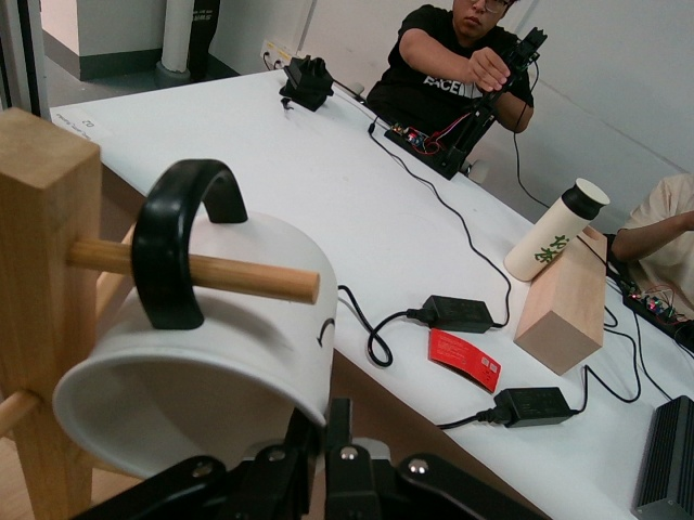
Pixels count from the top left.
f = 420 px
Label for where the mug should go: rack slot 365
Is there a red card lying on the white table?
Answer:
Yes, there is.
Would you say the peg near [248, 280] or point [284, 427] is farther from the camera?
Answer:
Point [284, 427].
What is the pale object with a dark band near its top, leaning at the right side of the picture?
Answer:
It is a bottle with dark writing on its side.
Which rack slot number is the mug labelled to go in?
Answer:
The mug is labelled to go in rack slot 365.
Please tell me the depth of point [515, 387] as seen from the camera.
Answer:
62.5 centimeters.
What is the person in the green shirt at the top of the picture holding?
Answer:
The shirt is actually black, and the person is holding a black robotic arm.
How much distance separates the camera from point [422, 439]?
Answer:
49.2 centimeters.
